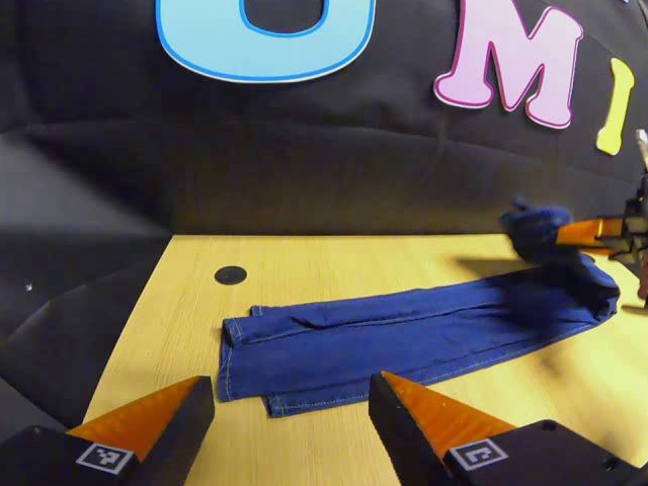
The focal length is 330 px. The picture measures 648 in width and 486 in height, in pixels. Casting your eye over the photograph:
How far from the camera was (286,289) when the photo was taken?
0.513 m

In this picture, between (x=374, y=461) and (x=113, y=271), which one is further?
(x=113, y=271)

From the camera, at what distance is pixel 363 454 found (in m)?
0.271

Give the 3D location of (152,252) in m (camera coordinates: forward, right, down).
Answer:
(0.587, -0.344, 0.024)

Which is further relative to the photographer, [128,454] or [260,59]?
[260,59]

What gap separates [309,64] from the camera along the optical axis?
37.1 cm

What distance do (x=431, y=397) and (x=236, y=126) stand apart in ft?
1.474

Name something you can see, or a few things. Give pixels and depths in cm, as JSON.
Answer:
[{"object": "cuffs", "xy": [250, 360], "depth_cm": 36.7}]

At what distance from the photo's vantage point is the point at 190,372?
0.343 m

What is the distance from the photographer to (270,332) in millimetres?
410

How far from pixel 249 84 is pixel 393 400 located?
17.09 inches

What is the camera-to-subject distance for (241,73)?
0.364 metres

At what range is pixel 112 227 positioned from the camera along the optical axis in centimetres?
51.9

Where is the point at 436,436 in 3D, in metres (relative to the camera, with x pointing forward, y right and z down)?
(0.090, 0.042, 0.077)

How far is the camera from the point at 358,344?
0.411 metres

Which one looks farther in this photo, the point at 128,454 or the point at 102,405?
the point at 102,405

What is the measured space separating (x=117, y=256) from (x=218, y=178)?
0.285m

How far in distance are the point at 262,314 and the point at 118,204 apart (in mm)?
350
